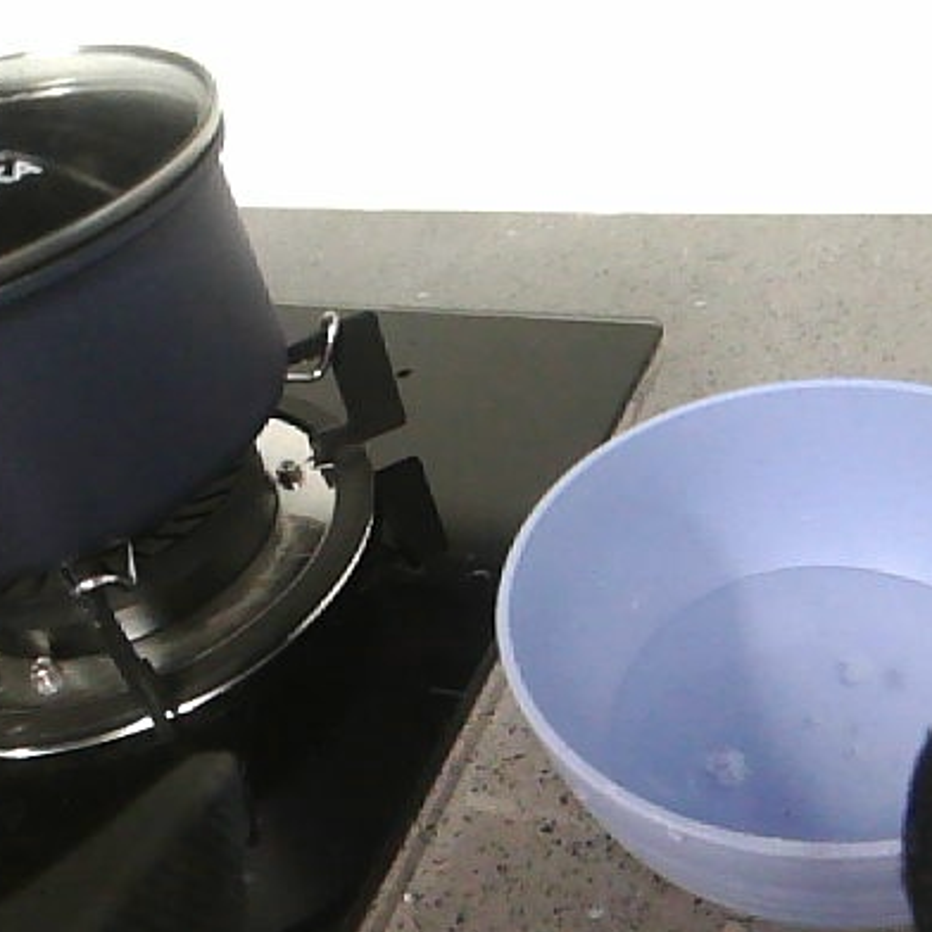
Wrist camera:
Prompt: I need to line up with the pot at [46, 336]. How far sideways? Tell me briefly.
Response: Close to 12.7 cm to the left.

Prompt: Distance the end effector must still advance to draw even with the pot at [46, 336]? Tell me briefly.
Response: Approx. 18.2 cm.

Prompt: lateral offset of the bowl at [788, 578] from the gripper fingers? Tell me briefly.
Response: Close to 6.2 cm to the right.

Prompt: Along the approach direction, how far must the gripper still advance to reach the bowl? Tell me briefly.
Response: About 21.0 cm.

Prompt: To aim at the pot at [46, 336], must I shift up or down in what my camera sees? Tell me briefly.
Response: In the picture, up.

